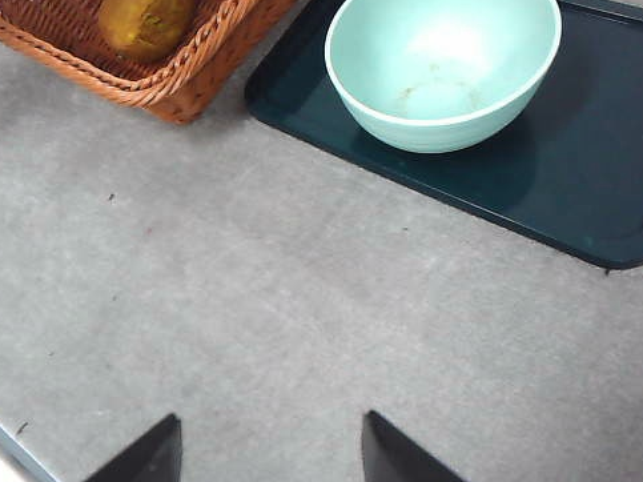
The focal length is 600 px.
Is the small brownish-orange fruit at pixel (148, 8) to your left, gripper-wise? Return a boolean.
true
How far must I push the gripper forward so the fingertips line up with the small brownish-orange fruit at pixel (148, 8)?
~34.2 centimeters
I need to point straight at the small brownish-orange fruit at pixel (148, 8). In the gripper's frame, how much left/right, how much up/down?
8.1 centimeters to the left, 10.1 centimeters up
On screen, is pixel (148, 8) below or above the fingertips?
above
